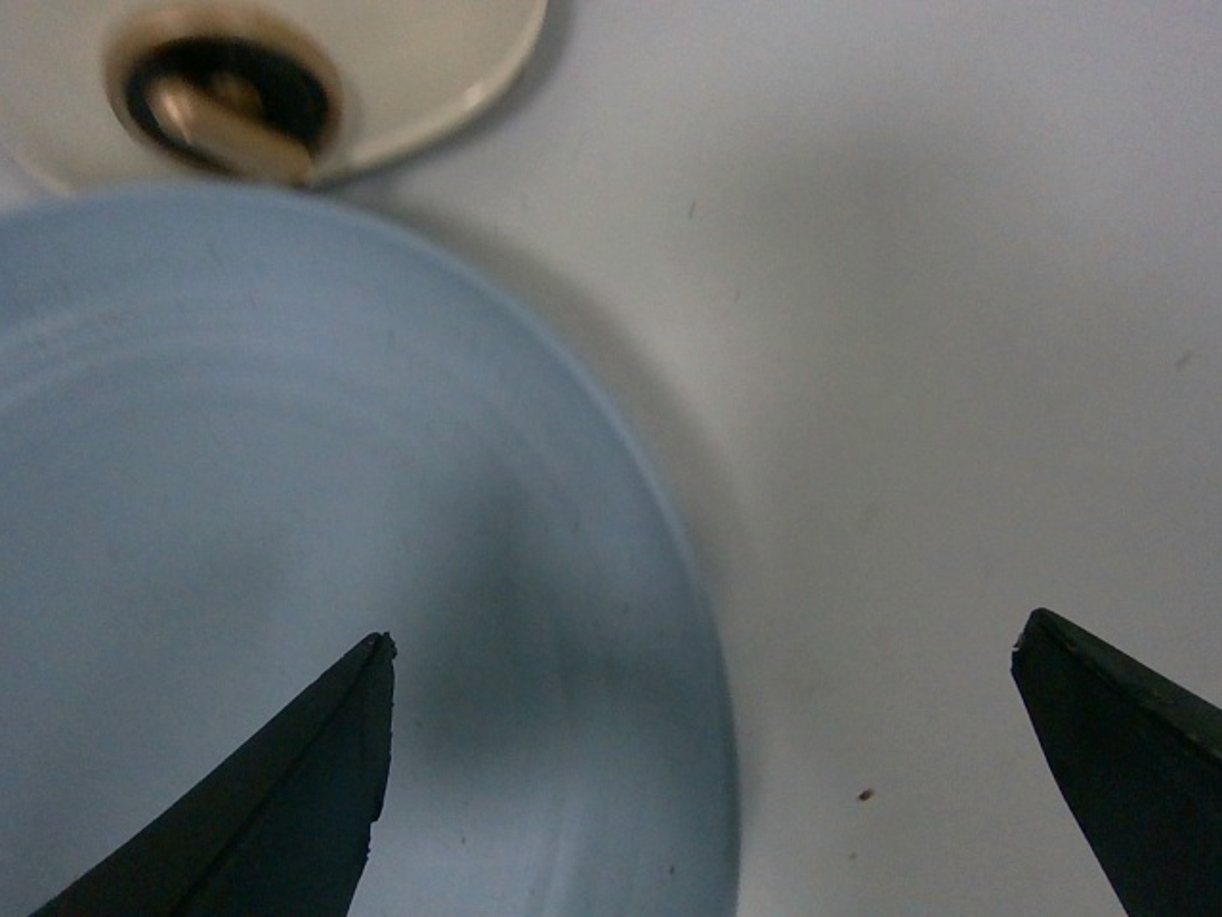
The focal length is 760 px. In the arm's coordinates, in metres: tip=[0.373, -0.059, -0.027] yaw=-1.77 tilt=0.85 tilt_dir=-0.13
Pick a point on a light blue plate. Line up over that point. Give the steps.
Light blue plate: pixel (291, 438)
Spot straight below the gripper: (671, 655)
Offset right in the image ≈ -0.079 m
Offset up in the image ≈ 0.044 m
Image right, in the arm's axes = (cos(yaw), sin(yaw)) = (cos(-1.77), sin(-1.77)) = (-0.198, -0.980)
Image up, in the arm's axes = (-sin(yaw), cos(yaw)) = (0.980, -0.198)
Move = offset right × image right + offset up × image up = -0.079 × (-0.198, -0.980) + 0.044 × (0.980, -0.198) = (0.059, 0.069) m
Target = tip + move = (0.373, -0.059) + (0.059, 0.069) = (0.432, 0.010) m
Length of the move = √(0.059² + 0.069²) = 0.091 m
Lined up to begin with (within 0.02 m)? 0.091 ≥ 0.02, so no
